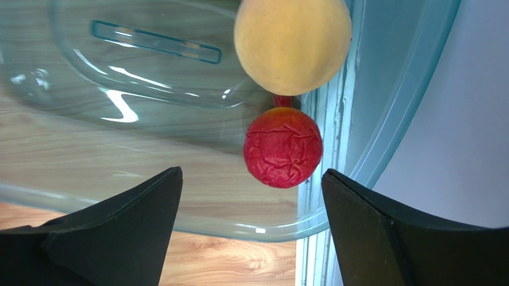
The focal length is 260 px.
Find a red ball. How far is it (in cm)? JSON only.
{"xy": [282, 147], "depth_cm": 19.2}
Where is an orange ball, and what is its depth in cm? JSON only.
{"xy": [292, 43], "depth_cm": 15.1}
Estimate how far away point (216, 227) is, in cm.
30.0
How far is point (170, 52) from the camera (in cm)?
22.3
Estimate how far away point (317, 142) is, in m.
0.201
